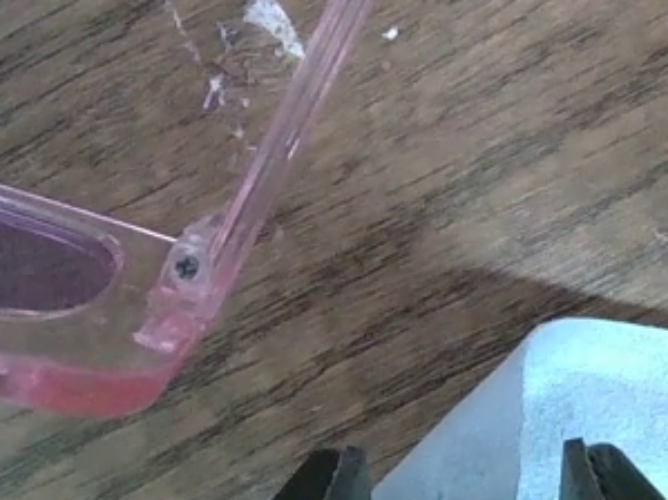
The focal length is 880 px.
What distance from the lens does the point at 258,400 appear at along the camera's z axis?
0.118 metres

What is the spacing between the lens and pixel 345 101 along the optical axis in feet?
0.362

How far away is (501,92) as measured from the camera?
110 millimetres

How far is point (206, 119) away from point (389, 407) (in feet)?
0.146

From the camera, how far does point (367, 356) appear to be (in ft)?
0.384

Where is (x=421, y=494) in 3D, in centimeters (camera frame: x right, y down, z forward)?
(1.2, 3.2, 11.6)

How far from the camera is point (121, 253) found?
11.4 centimetres

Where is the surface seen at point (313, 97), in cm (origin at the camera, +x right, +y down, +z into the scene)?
(-0.2, -1.9, 11.0)

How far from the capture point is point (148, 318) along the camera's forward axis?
11.5cm

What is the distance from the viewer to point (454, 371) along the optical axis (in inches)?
4.63

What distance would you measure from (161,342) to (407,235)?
0.111 feet

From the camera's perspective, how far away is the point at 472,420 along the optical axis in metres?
0.117

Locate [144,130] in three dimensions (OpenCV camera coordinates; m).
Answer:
(-0.023, -0.015, 0.111)

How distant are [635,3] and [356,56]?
0.037m

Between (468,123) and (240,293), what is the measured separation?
36mm

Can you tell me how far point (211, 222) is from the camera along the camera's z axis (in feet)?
0.372

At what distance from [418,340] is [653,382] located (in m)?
0.031

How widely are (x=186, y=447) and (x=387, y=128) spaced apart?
4.9 centimetres
